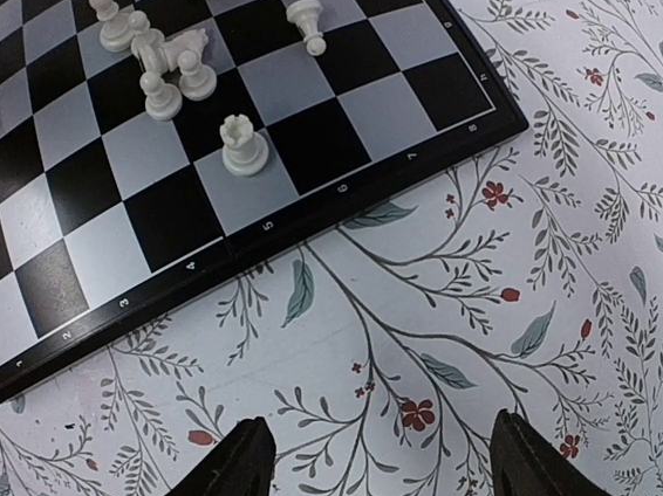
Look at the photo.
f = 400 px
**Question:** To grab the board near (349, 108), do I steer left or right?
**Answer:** left

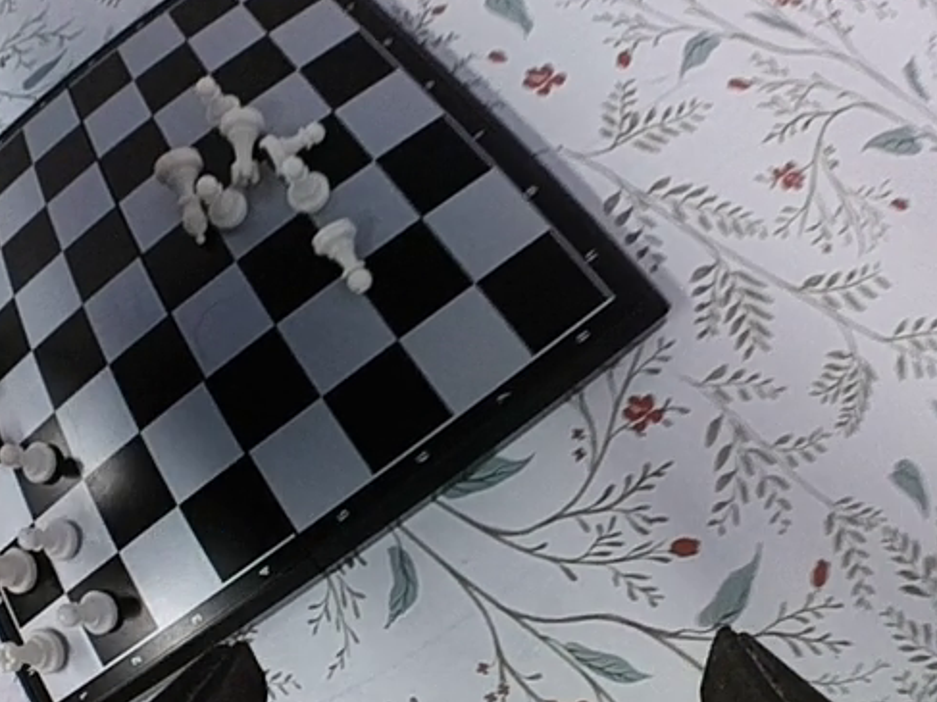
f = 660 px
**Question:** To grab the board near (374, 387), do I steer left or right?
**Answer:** left

